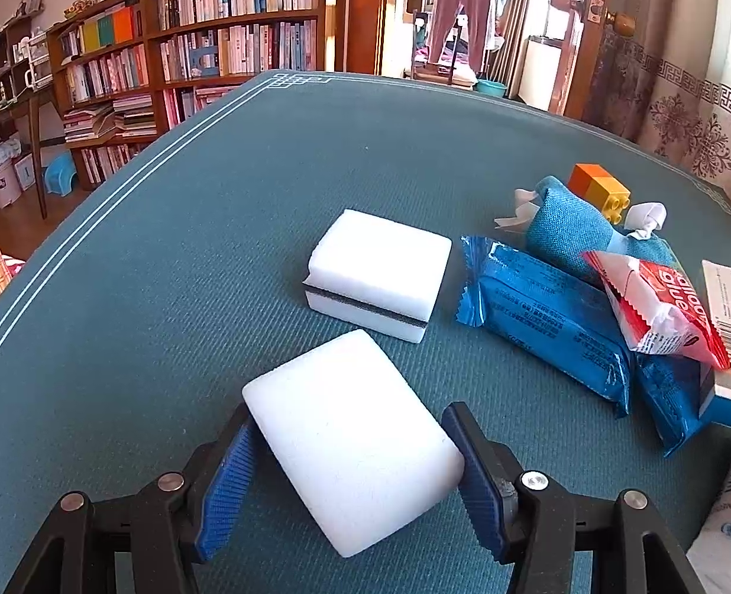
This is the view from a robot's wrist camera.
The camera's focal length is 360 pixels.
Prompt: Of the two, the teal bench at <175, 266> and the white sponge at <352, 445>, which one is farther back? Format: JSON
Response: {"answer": "teal bench"}

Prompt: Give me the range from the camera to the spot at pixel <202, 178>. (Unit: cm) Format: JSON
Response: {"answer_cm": 24.2}

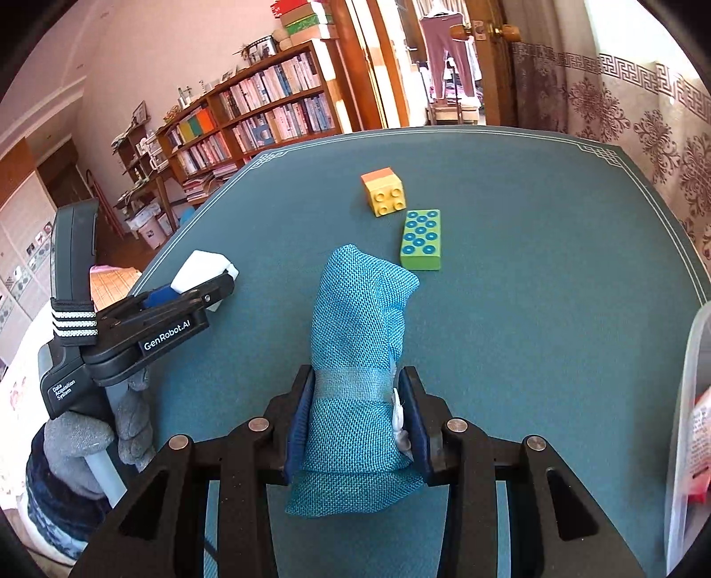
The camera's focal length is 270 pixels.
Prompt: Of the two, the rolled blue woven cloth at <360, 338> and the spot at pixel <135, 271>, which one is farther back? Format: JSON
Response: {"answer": "spot at pixel <135, 271>"}

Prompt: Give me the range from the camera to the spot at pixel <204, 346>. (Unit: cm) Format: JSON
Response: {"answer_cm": 21.4}

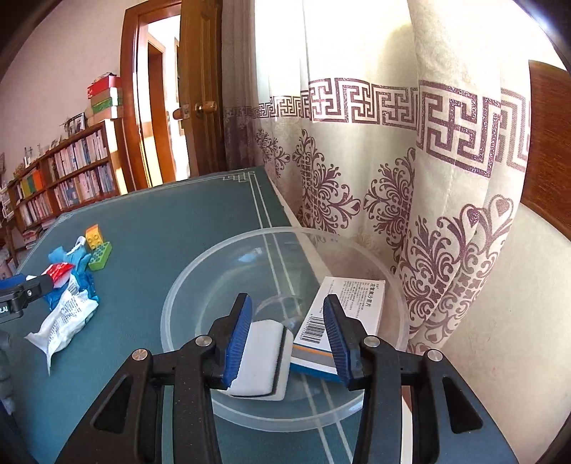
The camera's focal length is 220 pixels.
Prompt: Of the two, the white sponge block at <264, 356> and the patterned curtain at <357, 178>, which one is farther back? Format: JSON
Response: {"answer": "patterned curtain"}

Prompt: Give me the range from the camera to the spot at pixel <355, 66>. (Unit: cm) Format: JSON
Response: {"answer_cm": 16.5}

